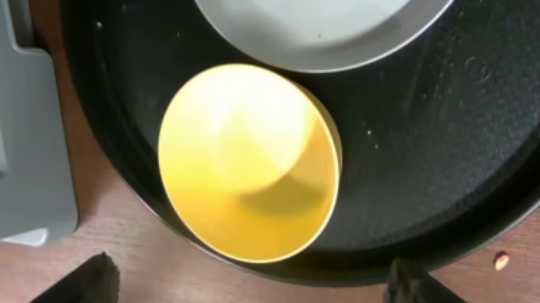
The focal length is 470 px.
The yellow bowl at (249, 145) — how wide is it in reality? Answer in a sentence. The width across the yellow bowl at (249, 145) works out to 11.5cm.
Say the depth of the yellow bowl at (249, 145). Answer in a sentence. The camera sees the yellow bowl at (249, 145) at a depth of 31.8cm.
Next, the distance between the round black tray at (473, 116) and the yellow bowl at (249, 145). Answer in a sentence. The round black tray at (473, 116) and the yellow bowl at (249, 145) are 14.0cm apart.
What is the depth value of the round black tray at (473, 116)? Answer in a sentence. Seen from the camera, the round black tray at (473, 116) lies at a depth of 25.4cm.
